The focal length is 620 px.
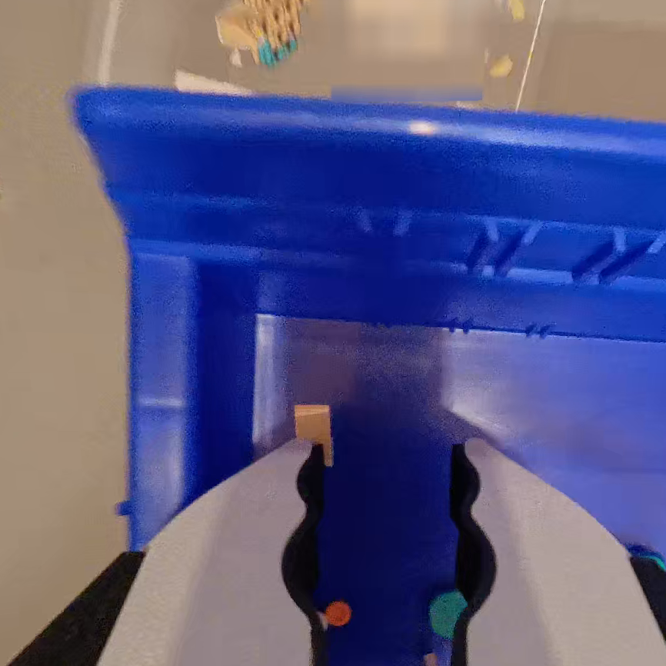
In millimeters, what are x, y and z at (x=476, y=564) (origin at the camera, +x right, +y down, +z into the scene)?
(22, 36, 90)

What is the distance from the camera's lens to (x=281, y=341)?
0.639 feet

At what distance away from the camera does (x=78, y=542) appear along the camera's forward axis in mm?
194

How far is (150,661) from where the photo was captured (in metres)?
0.07

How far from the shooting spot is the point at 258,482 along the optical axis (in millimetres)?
108

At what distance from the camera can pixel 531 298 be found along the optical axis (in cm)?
15.4

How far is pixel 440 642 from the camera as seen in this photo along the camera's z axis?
179 mm

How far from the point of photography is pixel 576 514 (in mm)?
96

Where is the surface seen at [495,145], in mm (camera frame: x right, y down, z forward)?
(23, -24, 93)

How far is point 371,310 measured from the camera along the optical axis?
17.7 cm

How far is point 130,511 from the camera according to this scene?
144 mm
